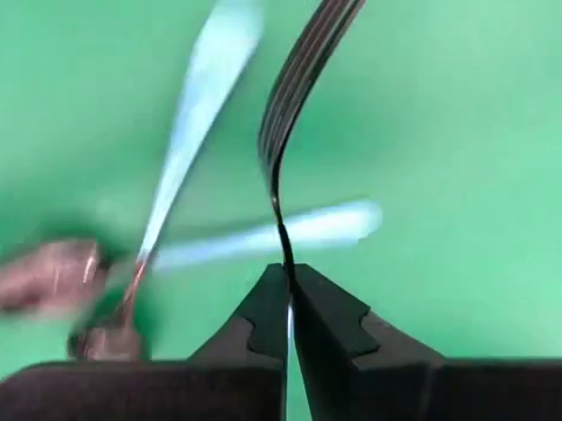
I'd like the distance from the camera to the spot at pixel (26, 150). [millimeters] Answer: 147 millimeters
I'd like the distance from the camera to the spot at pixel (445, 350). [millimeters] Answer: 202 millimeters
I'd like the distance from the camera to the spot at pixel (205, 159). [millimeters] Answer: 155 millimeters
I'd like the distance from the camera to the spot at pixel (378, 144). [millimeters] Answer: 160 millimeters
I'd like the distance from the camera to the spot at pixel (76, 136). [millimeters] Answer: 147 millimeters
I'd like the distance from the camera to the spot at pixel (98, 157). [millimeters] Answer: 150 millimeters
